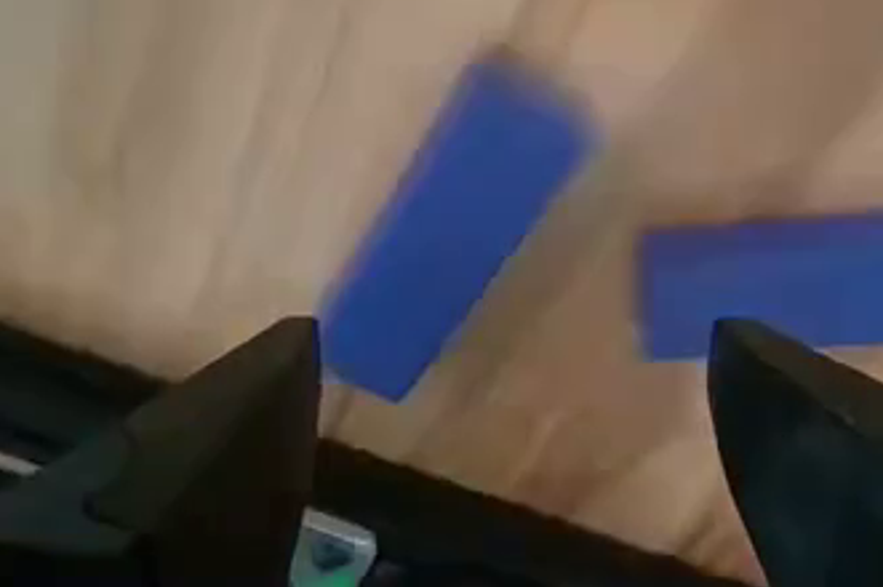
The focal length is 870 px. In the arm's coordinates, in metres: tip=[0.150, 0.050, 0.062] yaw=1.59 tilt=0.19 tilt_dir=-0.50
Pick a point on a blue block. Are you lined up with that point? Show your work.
Blue block: at (502, 153)
Spot straight below the gripper: (531, 149)
Error right in the picture ≈ -0.005 m
Error up in the picture ≈ -0.001 m
Picture right, in the arm's axes = (cos(yaw), sin(yaw)) = (cos(1.59), sin(1.59)) = (-0.019, 1.000)
Picture up, in the arm's axes = (-sin(yaw), cos(yaw)) = (-1.000, -0.019)
Move = error right × picture right + error up × picture up = -0.005 × (-0.019, 1.000) + (-0.001) × (-1.000, -0.019) = (0.001, -0.005) m
Target = tip + move = (0.150, 0.050) + (0.001, -0.005) = (0.151, 0.045) m
Distance to move = √(0.001² + (-0.005)²) = 0.005 m
Lined up (within 0.02 m)? 0.005 < 0.02, so yes
